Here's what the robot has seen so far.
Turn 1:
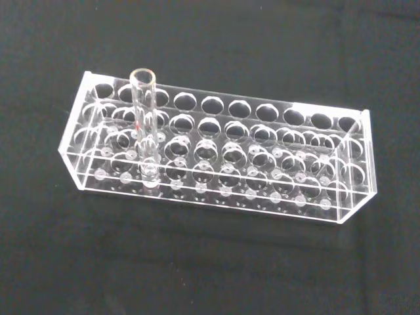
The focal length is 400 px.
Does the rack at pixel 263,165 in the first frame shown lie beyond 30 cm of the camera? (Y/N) Y
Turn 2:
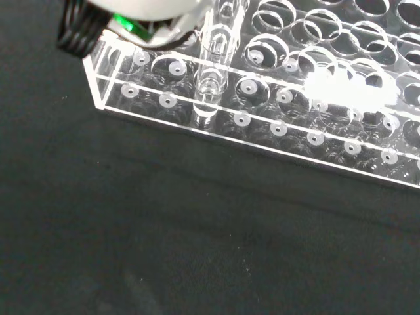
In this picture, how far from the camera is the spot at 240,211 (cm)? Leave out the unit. 23.4
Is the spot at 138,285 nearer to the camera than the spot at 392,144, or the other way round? spot at 138,285
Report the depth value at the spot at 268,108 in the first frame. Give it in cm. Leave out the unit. 36.0
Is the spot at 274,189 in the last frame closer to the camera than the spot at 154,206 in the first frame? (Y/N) Y
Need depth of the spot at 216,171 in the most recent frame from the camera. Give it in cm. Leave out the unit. 24.2
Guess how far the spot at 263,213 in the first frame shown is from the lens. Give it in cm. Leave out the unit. 37.7
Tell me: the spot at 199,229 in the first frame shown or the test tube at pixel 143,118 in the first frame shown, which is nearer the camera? test tube at pixel 143,118 in the first frame shown
